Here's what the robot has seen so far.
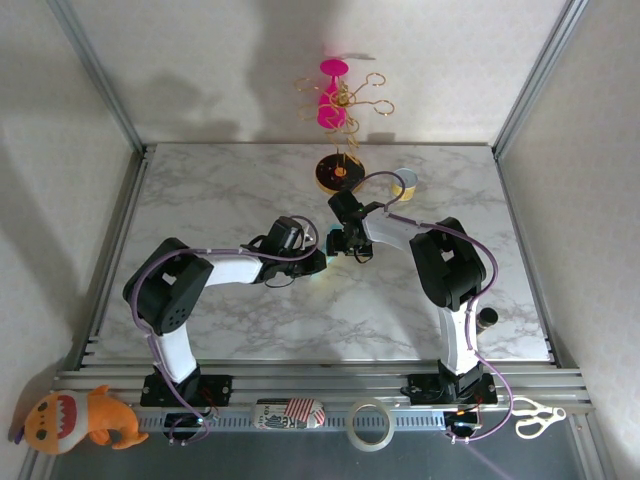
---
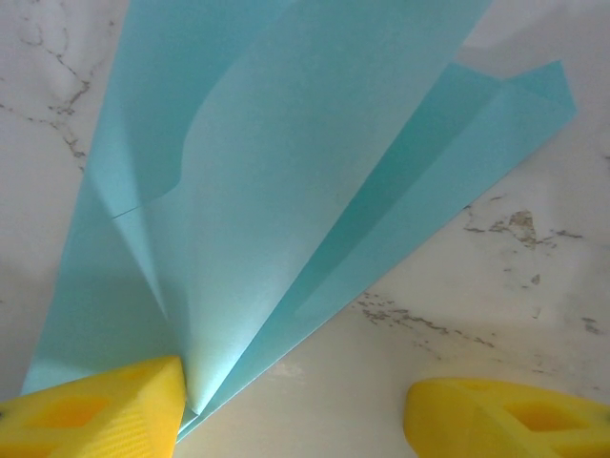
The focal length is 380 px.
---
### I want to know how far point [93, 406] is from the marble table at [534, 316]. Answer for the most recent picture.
Looks like 9.1 centimetres.

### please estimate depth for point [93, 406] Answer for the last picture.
Close to 7.1 centimetres.

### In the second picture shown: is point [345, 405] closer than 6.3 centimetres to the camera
no

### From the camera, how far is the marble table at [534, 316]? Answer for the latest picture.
Roughly 7.9 centimetres.

